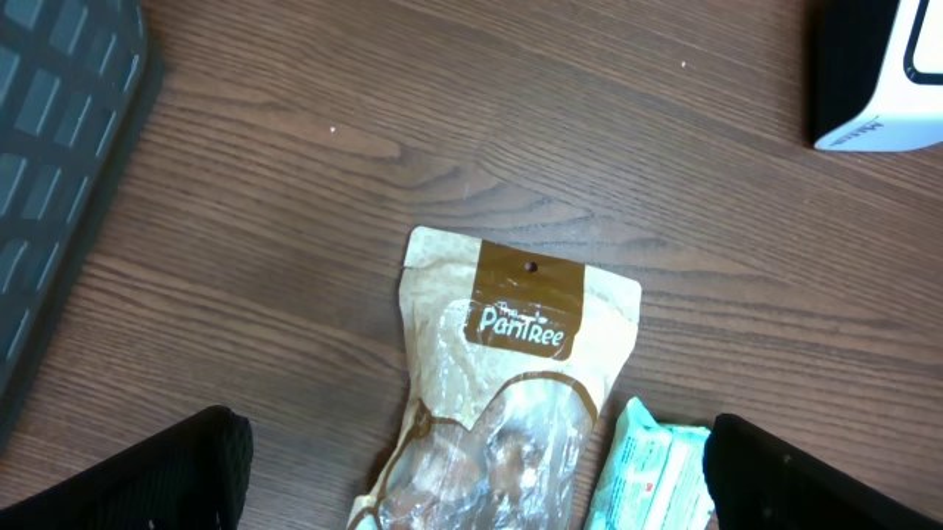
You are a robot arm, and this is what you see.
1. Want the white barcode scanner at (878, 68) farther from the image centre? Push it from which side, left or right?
left
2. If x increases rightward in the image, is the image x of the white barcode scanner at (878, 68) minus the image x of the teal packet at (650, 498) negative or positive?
positive
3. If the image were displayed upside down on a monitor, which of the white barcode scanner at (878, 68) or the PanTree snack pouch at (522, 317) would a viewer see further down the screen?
the white barcode scanner
